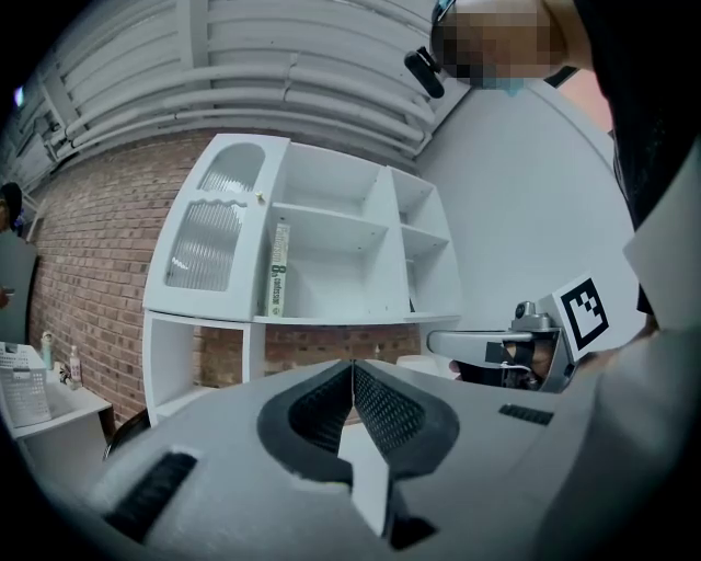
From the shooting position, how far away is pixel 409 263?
31.98 inches

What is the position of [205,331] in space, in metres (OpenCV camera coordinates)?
(-0.558, 0.202, 0.503)

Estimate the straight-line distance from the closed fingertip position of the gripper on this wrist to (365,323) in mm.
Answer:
349

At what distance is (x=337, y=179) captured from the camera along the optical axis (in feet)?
2.24

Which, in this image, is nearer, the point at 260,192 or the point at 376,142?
the point at 260,192

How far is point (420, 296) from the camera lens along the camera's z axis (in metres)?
0.76

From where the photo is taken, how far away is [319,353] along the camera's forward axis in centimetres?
64.5

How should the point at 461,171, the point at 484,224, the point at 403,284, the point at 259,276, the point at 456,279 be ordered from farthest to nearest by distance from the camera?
the point at 461,171, the point at 484,224, the point at 456,279, the point at 403,284, the point at 259,276

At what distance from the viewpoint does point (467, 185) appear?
85.4 centimetres

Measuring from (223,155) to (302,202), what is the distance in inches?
15.16

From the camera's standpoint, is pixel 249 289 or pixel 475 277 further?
pixel 475 277

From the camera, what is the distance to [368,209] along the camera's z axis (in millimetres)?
725

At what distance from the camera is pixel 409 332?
807mm

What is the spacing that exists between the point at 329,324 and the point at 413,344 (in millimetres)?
571

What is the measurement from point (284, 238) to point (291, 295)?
258 millimetres

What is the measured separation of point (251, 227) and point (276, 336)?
43.3 cm

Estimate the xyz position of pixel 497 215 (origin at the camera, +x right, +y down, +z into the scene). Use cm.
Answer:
(79.7, -34.6, 68.6)

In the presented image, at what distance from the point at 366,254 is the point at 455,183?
897 millimetres

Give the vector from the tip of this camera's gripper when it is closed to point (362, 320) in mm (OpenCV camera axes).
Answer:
(25, 61, 340)

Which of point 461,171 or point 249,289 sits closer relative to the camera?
point 249,289

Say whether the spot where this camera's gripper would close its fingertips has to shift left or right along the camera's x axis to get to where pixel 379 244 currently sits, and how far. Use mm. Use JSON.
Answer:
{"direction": "right", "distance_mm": 100}

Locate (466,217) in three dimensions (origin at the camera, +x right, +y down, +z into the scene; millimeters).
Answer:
(726, -388, 880)

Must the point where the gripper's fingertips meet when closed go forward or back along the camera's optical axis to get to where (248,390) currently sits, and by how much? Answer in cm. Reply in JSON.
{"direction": "back", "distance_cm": 4.4}

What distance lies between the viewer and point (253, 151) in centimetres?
43.9

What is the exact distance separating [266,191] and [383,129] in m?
1.10

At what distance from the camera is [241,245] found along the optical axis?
0.35m

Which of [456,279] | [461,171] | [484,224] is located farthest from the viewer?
[461,171]
